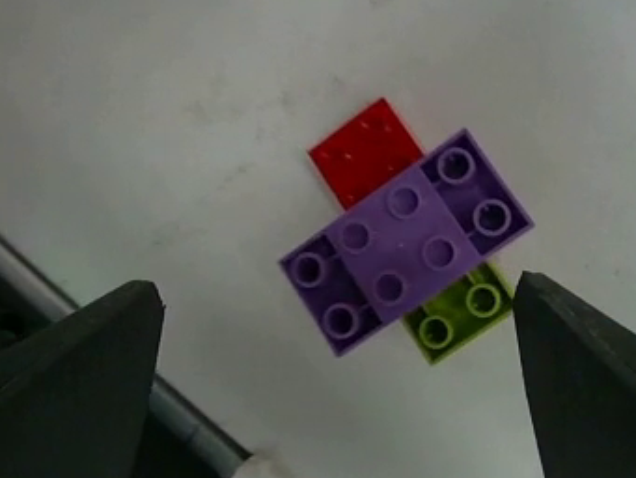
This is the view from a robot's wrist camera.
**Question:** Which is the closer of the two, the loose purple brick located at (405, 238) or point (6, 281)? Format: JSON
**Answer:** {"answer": "loose purple brick located at (405, 238)"}

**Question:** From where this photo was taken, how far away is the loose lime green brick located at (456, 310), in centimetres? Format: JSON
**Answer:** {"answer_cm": 20.6}

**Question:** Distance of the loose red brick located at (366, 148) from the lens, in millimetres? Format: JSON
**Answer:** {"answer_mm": 235}

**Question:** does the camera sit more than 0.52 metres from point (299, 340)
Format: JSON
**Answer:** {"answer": false}

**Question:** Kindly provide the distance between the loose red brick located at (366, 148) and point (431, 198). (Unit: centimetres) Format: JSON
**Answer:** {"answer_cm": 5.0}

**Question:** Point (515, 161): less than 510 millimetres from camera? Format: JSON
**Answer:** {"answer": true}

